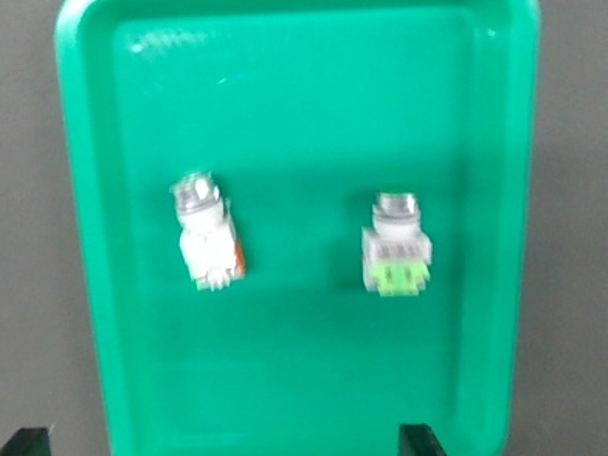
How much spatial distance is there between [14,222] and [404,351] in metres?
0.270

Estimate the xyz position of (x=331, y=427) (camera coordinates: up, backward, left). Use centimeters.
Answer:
(-14.2, -42.6, -1.9)

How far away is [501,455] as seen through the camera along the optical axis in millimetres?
447

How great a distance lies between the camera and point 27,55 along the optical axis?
0.341 metres

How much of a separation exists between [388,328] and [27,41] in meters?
0.288

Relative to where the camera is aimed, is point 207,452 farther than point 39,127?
Yes

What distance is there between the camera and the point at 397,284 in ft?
1.216

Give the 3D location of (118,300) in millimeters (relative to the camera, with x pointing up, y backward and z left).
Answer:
(-44, -363, 114)

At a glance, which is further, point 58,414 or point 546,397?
point 546,397

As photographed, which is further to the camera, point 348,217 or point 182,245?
point 348,217

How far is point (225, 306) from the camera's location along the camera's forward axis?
1.296ft

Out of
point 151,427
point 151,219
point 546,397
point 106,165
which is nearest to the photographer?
point 106,165

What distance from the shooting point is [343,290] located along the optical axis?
40.0 centimetres

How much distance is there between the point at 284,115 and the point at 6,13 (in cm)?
17.0

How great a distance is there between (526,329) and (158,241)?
0.839ft

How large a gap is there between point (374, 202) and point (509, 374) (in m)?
0.142

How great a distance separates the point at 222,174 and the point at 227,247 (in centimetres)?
4.9

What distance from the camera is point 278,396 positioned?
416 mm

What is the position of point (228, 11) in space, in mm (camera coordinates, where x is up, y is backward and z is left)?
(124, -343, 43)

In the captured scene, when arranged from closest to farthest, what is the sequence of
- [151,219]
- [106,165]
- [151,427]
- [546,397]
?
[106,165], [151,219], [151,427], [546,397]

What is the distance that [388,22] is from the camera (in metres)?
0.357

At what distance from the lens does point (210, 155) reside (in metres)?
0.367

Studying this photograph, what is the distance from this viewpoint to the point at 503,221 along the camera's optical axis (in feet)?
1.199
